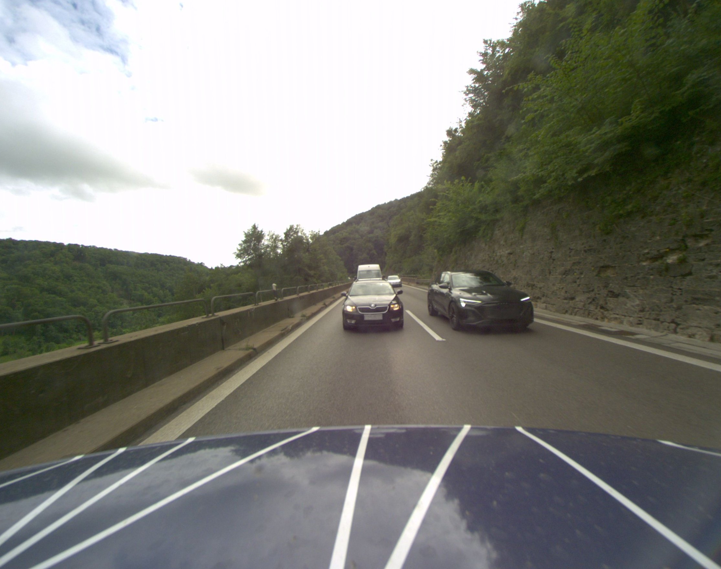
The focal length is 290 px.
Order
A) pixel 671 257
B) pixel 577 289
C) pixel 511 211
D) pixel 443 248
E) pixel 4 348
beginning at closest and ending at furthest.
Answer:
pixel 4 348 → pixel 671 257 → pixel 577 289 → pixel 511 211 → pixel 443 248

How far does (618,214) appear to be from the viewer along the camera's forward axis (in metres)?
7.69

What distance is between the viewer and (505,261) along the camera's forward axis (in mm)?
14225

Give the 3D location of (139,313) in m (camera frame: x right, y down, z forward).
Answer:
(-53.18, 6.91, 72.57)

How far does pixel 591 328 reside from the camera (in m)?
7.84

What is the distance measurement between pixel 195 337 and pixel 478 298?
24.1ft

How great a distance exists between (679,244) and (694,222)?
1.65ft

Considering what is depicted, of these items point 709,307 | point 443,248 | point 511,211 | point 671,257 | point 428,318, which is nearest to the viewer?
point 709,307

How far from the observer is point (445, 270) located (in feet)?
85.3

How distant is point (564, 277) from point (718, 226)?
429 cm

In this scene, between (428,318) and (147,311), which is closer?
(428,318)

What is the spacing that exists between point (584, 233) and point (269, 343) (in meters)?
10.1

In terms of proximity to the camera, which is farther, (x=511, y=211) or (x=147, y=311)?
(x=147, y=311)

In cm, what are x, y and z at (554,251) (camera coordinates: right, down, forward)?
(708, -121, 1049)

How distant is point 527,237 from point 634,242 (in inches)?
218

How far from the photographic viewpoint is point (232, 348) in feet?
21.8

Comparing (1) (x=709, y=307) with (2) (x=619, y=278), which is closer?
(1) (x=709, y=307)

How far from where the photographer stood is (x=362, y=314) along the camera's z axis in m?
9.28

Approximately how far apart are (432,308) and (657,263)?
5.88 m

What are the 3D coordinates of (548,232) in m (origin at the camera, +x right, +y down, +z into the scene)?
(7.30, -2.02, 11.14)

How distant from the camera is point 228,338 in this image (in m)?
6.50

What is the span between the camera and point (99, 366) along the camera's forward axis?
3.50 meters

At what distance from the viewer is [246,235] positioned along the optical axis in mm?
75598
